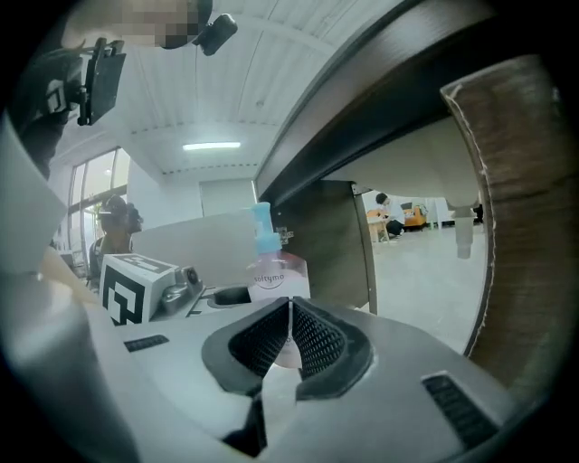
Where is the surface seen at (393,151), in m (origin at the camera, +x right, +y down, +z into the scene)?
(0.123, -0.096, 0.128)

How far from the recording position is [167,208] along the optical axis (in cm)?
313.4

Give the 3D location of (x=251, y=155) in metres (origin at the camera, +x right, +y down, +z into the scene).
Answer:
(-1.159, -2.239, 3.665)

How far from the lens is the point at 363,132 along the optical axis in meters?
0.10

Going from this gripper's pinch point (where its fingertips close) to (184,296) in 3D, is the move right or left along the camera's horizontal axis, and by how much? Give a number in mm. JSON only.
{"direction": "left", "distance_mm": 99}

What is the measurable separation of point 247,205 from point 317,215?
4259 millimetres

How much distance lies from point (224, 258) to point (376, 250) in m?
2.19

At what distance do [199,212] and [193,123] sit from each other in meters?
2.50

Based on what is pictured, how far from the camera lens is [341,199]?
50.0 centimetres

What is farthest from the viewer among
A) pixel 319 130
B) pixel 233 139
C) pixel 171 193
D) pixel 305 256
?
pixel 171 193

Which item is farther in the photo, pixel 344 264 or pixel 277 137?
pixel 344 264

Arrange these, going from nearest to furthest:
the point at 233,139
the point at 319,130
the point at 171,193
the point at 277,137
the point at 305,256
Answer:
the point at 319,130
the point at 277,137
the point at 305,256
the point at 233,139
the point at 171,193

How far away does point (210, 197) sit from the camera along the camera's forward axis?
3816 millimetres

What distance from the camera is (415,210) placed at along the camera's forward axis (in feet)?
7.37

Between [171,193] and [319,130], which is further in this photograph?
[171,193]

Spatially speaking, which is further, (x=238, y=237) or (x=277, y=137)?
(x=238, y=237)

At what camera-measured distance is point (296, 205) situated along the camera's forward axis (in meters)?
0.41

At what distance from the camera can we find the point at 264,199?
0.33 meters

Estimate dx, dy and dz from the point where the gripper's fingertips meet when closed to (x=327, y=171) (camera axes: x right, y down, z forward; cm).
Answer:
(5.2, -12.9, 5.5)

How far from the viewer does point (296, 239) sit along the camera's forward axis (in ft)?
1.30

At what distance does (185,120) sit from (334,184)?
3002 millimetres

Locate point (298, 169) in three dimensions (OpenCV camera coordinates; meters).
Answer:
(0.011, -0.088, 0.184)

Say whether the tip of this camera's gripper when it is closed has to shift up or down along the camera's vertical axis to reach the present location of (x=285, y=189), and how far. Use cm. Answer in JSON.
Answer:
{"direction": "up", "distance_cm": 13.1}

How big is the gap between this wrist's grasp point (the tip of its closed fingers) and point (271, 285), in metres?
0.03

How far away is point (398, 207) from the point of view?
2.20 metres

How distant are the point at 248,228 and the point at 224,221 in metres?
0.06

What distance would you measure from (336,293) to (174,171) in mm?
4879
